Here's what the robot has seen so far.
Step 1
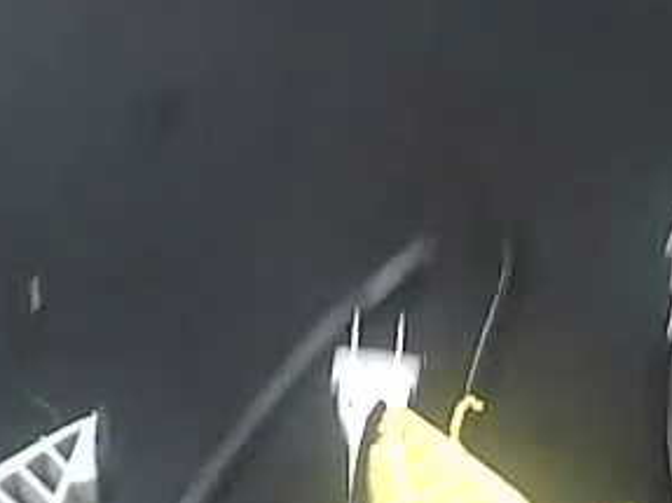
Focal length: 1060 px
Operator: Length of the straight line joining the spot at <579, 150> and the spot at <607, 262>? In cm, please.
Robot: I'd say 4.6 centimetres.
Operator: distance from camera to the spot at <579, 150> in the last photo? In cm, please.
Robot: Approximately 36.9 centimetres.
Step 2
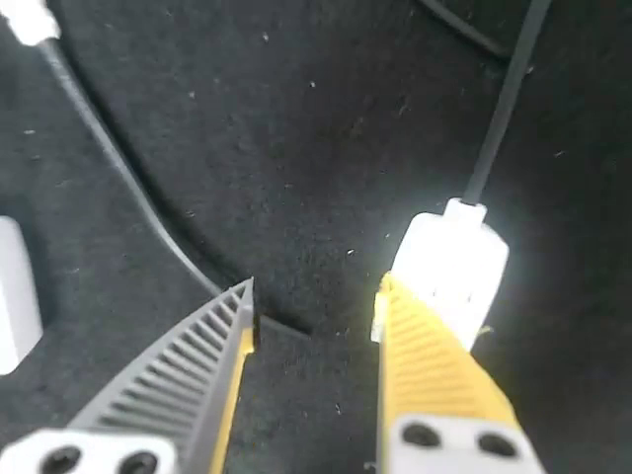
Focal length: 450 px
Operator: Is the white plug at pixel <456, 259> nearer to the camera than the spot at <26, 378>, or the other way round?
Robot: That's the white plug at pixel <456, 259>.
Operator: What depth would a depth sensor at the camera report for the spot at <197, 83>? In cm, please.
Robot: The depth is 13.3 centimetres.
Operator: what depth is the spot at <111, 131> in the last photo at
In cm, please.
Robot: 13.9 centimetres, roughly.
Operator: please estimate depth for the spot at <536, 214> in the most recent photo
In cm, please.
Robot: The depth is 15.2 centimetres.
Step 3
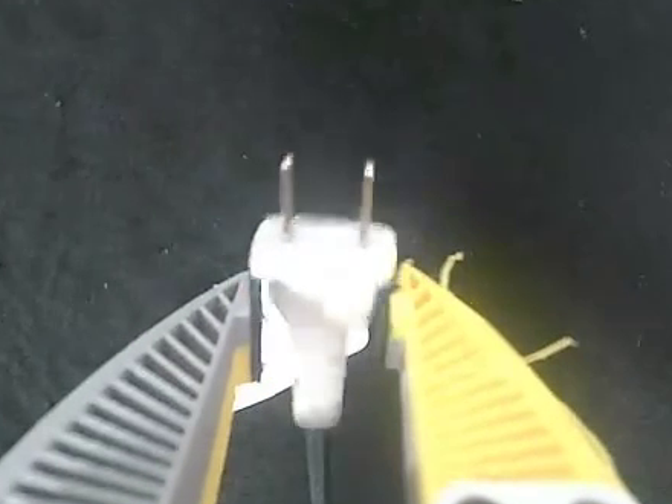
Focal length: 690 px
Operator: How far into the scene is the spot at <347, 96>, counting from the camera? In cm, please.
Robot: Somewhere near 19.9 centimetres.
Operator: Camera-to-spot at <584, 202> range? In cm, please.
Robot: It's about 20.1 centimetres away.
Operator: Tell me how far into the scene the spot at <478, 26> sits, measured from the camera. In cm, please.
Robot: It's about 19.7 centimetres away.
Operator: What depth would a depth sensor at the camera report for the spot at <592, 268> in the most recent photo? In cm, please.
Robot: Its depth is about 20.3 centimetres.
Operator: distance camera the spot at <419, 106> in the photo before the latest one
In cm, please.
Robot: Approximately 13.7 centimetres.
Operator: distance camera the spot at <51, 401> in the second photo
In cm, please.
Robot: It's roughly 18.3 centimetres from the lens.
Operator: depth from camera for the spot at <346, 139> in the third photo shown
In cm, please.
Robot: Depth: 20.1 centimetres.
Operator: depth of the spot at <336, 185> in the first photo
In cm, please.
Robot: About 34.7 centimetres.
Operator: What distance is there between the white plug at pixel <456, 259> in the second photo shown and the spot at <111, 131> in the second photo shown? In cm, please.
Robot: My estimate is 11.4 centimetres.
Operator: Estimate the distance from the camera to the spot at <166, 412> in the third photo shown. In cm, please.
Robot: Maybe 9.5 centimetres.
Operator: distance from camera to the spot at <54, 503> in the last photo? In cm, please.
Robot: The spot at <54, 503> in the last photo sits about 8.1 centimetres away.
